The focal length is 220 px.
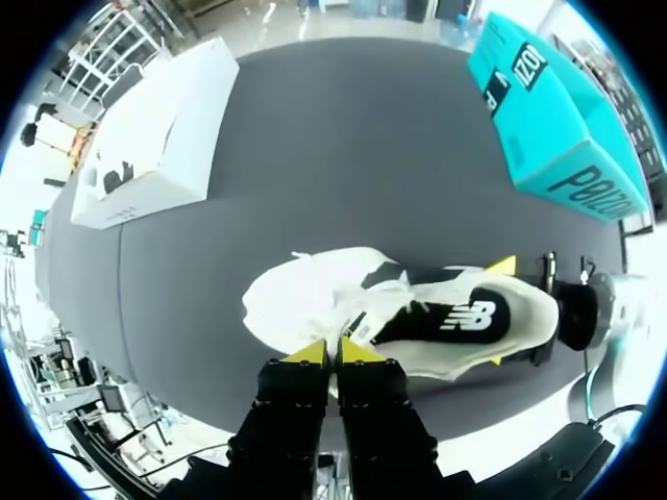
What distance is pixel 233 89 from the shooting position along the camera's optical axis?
10.84 inches

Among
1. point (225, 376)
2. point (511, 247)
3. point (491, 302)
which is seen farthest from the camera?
point (225, 376)

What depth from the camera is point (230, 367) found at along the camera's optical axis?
0.788 feet

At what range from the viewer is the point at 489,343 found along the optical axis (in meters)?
0.174

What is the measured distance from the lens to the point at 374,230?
0.777ft

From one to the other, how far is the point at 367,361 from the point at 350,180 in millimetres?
205

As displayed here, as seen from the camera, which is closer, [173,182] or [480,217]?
[173,182]

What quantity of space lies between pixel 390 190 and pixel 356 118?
0.113 m

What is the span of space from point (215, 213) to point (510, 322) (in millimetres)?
375

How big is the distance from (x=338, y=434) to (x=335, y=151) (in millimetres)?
367

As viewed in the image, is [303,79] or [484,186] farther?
[303,79]

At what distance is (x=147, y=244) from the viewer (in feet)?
0.873

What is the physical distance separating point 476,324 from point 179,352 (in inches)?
15.48

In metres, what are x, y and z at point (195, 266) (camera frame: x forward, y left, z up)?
(0.253, 0.187, -0.014)

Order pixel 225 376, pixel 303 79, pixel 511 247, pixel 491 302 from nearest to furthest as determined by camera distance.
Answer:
pixel 491 302 → pixel 511 247 → pixel 225 376 → pixel 303 79

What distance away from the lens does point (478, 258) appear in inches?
8.81

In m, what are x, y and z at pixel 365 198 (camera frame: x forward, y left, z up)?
(0.241, -0.035, 0.064)

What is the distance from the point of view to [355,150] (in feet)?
0.809

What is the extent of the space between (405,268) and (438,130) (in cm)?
19.4

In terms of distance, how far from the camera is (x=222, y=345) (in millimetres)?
243

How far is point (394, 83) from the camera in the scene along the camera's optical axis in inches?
9.90

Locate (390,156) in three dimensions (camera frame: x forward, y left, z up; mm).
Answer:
(242, -67, 120)

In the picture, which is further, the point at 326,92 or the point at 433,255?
the point at 326,92
